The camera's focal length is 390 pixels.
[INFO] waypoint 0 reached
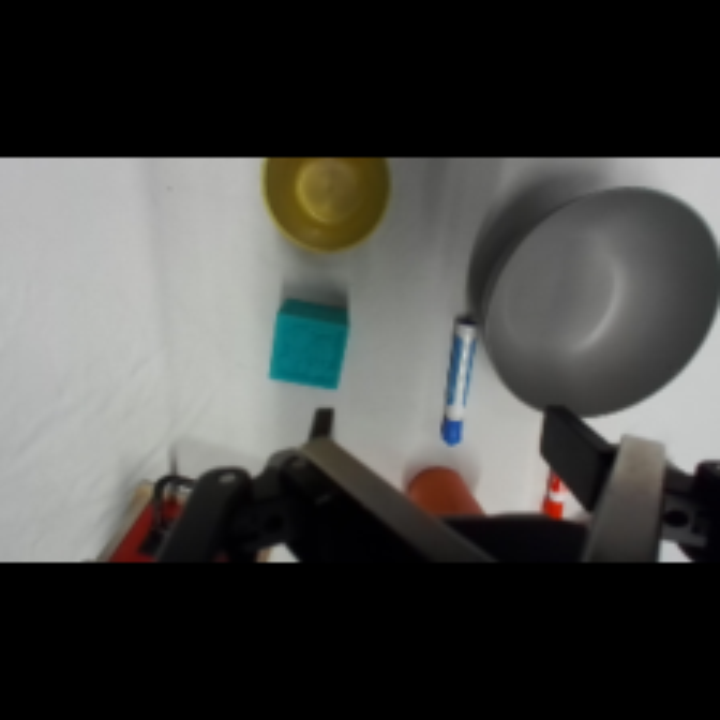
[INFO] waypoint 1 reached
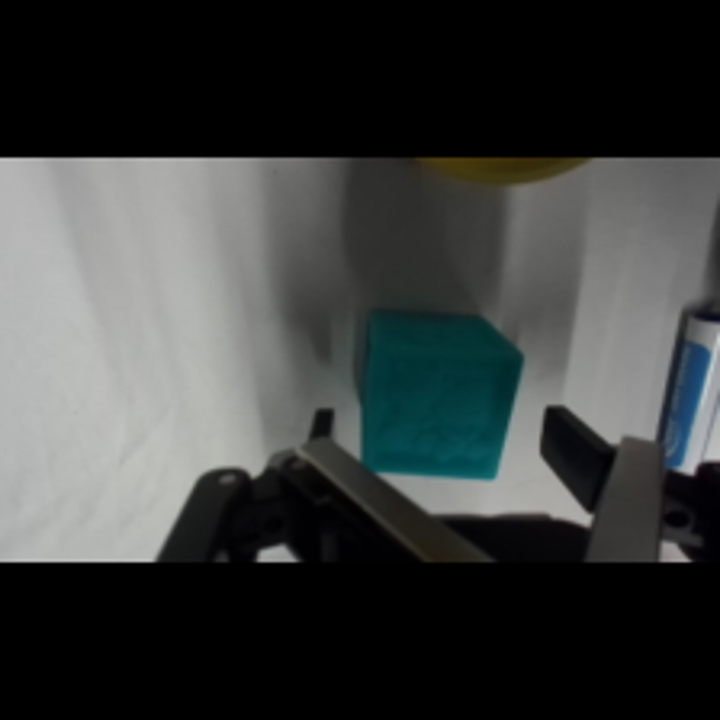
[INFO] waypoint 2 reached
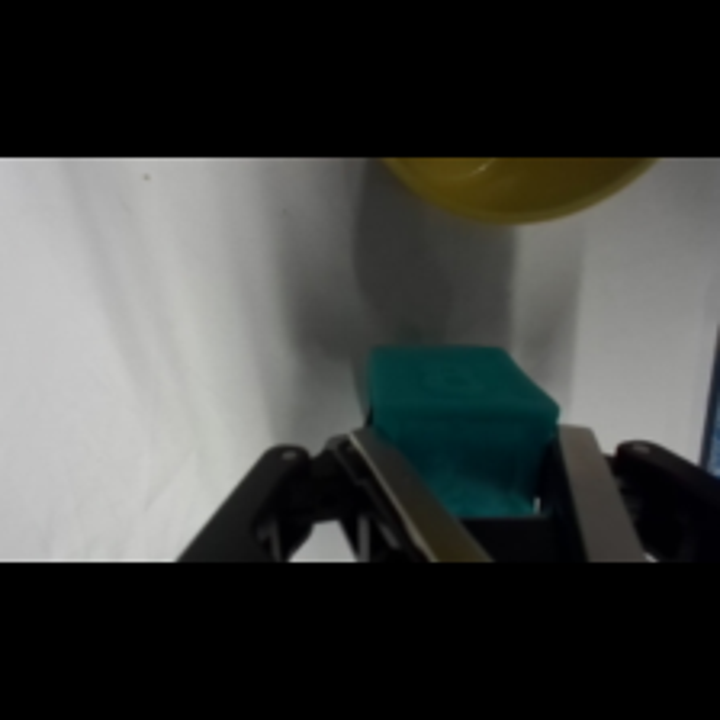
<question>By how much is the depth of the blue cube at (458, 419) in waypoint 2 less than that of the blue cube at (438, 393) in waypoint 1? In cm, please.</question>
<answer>3.8</answer>
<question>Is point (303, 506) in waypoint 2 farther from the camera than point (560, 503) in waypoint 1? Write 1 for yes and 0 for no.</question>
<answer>0</answer>
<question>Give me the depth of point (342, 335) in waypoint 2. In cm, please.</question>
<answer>17.9</answer>
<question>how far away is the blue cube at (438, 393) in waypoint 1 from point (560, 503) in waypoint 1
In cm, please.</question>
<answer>13.4</answer>
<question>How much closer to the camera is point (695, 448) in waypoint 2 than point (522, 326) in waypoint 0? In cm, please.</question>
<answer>15.5</answer>
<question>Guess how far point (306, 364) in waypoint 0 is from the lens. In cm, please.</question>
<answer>31.0</answer>
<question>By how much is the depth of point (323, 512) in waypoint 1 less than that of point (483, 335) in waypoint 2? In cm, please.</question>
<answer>8.4</answer>
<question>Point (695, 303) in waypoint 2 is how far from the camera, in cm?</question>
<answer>17.2</answer>
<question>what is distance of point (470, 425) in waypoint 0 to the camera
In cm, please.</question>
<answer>39.1</answer>
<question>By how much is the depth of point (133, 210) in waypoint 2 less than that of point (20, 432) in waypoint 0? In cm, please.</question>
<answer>21.0</answer>
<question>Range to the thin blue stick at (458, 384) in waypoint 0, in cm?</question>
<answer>35.9</answer>
